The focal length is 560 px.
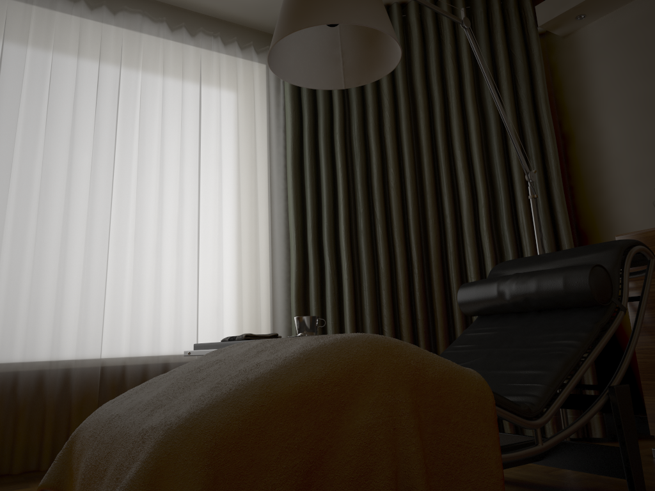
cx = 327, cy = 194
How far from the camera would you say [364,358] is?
3.83 feet

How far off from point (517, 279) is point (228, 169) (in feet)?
5.90

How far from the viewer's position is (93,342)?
2580 millimetres

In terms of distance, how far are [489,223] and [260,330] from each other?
135 centimetres

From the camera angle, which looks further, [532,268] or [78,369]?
[78,369]

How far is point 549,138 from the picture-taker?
3043 mm

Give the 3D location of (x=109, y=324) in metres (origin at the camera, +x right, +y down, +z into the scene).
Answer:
(-1.03, 0.61, 2.67)

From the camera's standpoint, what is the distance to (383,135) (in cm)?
332

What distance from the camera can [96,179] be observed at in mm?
2757

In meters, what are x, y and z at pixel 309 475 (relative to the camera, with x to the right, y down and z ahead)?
(-0.03, 0.52, 1.04)

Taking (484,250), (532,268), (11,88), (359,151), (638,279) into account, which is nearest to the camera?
(532,268)

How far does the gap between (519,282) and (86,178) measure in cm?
205

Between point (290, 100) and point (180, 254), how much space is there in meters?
1.13

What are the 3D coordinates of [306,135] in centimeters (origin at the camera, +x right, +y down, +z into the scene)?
(-13, -35, 332)

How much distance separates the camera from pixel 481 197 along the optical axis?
3.05m

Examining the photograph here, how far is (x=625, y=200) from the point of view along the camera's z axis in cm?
289

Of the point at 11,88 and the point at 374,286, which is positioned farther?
the point at 374,286

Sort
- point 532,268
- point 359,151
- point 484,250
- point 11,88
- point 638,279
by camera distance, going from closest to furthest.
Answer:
point 532,268
point 638,279
point 11,88
point 484,250
point 359,151

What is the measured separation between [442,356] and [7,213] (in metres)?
1.99

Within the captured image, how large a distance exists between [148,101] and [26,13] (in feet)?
2.27

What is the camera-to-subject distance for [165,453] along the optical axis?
3.04ft

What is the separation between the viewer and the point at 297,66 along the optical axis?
2.06 m

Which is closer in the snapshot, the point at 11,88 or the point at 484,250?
the point at 11,88
